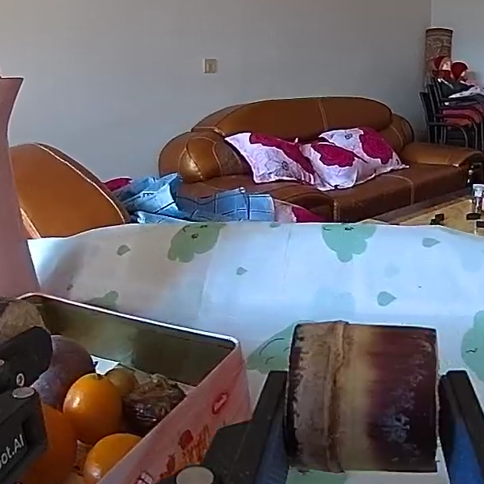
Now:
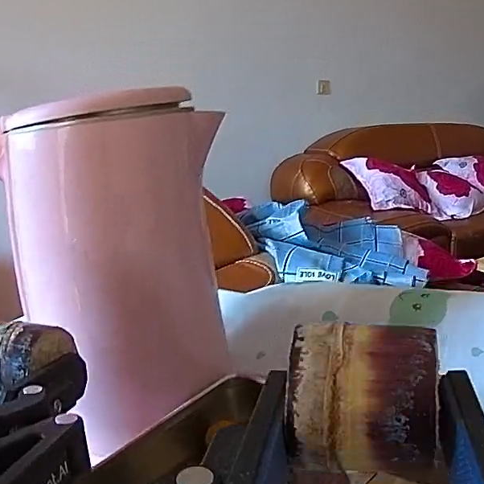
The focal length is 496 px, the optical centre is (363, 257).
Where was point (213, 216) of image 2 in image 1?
[89, 193]
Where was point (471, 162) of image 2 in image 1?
[357, 134]
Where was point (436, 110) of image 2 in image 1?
[324, 85]
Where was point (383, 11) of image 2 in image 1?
out of view
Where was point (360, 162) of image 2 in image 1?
[244, 137]
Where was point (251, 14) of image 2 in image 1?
out of view
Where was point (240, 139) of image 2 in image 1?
[128, 121]
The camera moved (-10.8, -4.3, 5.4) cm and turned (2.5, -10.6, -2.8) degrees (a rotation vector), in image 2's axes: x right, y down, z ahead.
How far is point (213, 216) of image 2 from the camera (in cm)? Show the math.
In image 1: (89, 193)
Lens distortion: too large to triangulate
Depth by eye ≈ 124.7 cm
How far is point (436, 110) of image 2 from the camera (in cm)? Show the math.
In image 1: (324, 85)
Lens distortion: too large to triangulate
Depth by eye ≈ 349.7 cm
